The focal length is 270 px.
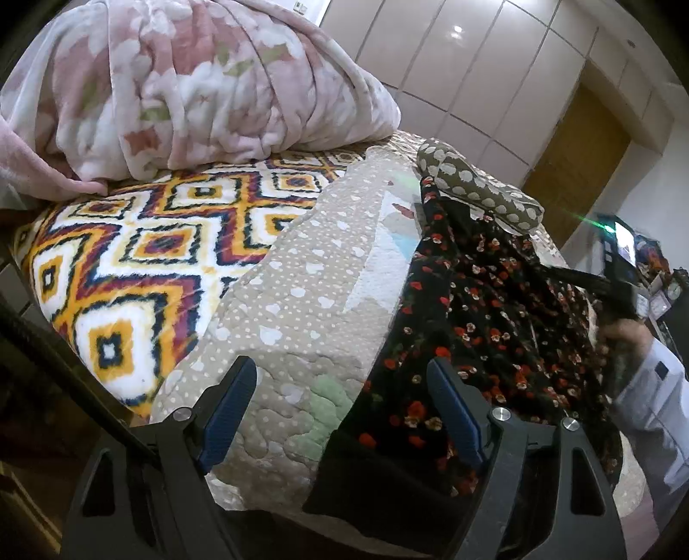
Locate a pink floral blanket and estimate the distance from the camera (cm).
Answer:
(194, 86), 22.4 cm

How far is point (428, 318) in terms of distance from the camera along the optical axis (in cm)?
22.4

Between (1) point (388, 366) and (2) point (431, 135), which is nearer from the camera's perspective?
(1) point (388, 366)

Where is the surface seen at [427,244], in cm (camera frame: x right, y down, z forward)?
(11.4, -5.9, 33.9)

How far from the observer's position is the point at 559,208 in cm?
230.3

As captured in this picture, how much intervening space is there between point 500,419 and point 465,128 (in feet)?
7.773

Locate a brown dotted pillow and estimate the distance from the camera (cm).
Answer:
(474, 185), 59.7 cm

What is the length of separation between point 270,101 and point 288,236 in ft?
0.794

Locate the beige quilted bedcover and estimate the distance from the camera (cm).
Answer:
(293, 310), 21.6 cm

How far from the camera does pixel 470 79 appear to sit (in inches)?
56.87

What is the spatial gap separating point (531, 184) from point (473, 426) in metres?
3.289

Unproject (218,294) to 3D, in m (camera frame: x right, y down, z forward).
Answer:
(-0.105, 0.005, 0.208)

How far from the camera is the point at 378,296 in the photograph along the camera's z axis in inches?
10.61

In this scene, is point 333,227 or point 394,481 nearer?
point 394,481

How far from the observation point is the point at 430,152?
60.9cm

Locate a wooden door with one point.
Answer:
(573,168)

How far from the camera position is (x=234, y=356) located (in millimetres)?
164

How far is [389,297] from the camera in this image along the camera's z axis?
10.85 inches

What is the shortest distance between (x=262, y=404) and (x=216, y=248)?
6.51 inches

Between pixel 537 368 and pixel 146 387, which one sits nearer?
pixel 146 387

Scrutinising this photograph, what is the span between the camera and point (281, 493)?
0.398 feet
